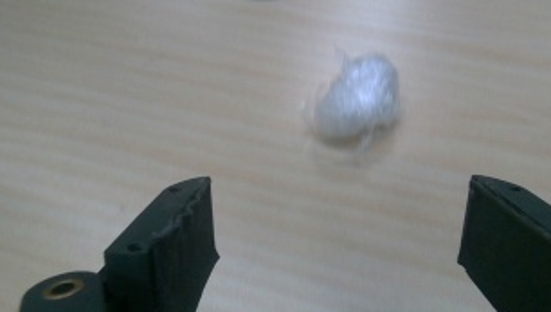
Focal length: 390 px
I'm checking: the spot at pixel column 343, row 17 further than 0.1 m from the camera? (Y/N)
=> Y
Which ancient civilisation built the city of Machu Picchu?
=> The Inca civilisation
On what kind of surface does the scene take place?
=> The scene takes place on a light-coloured surface with a wood-grain pattern.
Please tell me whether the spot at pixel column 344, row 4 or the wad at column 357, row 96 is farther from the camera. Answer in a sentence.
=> Of the spot at pixel column 344, row 4 and the wad at column 357, row 96, the one sitting further away is the spot at pixel column 344, row 4.
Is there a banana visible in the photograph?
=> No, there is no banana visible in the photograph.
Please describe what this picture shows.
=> The picture shows a crumpled, whitish, translucent wad lying on a light wood-grain surface, with the two dark jaws of a gripper visible at the lower edges.
